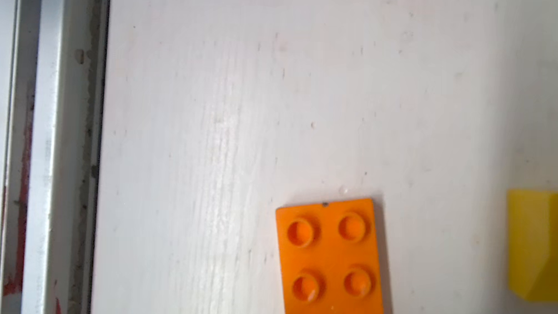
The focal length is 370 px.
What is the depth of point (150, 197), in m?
0.134
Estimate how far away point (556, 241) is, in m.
0.098
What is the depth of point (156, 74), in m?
0.133
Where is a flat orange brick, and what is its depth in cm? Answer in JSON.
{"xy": [336, 308], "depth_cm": 12.1}
